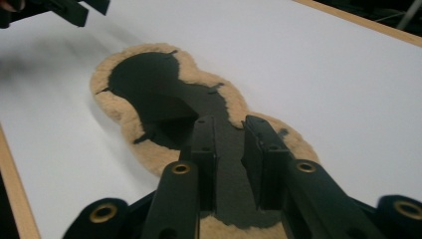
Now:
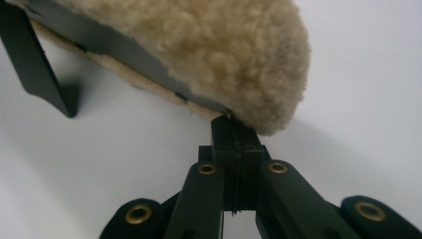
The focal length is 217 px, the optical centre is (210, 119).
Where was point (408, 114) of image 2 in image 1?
hidden
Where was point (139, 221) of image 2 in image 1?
on the gripper
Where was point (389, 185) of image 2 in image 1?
out of view
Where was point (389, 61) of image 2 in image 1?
[388, 171]
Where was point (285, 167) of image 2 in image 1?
on the gripper
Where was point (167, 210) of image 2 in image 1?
on the gripper
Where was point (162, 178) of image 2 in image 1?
out of view
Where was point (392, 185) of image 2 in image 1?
out of view
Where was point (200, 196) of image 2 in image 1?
on the gripper
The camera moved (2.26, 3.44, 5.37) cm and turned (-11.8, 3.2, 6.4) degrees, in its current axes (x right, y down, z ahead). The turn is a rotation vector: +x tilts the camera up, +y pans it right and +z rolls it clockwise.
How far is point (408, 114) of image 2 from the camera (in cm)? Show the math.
Same point in image 1: hidden, so can't triangulate
Depth by eye ≈ 15.6 cm
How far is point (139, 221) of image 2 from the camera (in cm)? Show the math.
Same point in image 1: it moves with the camera, so can't triangulate
Depth by eye ≈ 5.4 cm
